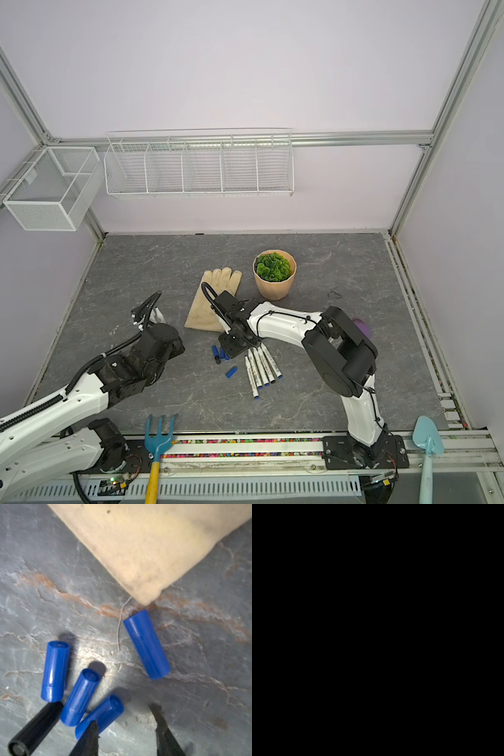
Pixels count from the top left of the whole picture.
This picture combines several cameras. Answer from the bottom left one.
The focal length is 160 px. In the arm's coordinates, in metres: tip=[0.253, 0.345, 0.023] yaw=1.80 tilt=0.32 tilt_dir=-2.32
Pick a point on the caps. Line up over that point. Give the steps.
Caps: at (79, 696)
Going straight down, the gripper lands at: (128, 716)
Gap right in the image ≈ -0.029 m
Gap up in the image ≈ 0.018 m
Image right, in the arm's axes = (cos(yaw), sin(yaw)) = (cos(1.80), sin(1.80)) = (-0.227, 0.974)
Image up, in the arm's axes = (-sin(yaw), cos(yaw)) = (-0.974, -0.227)
Move = gap right · image right + gap up · image up = -0.029 · (-0.227, 0.974) + 0.018 · (-0.974, -0.227) = (-0.011, -0.032) m
New position = tip + move = (0.253, 0.345) + (-0.011, -0.032) = (0.242, 0.313) m
Distance to move = √((-0.011)² + (-0.032)²) = 0.034 m
Lined up before the move (within 0.02 m)? 0.034 ≥ 0.02, so no
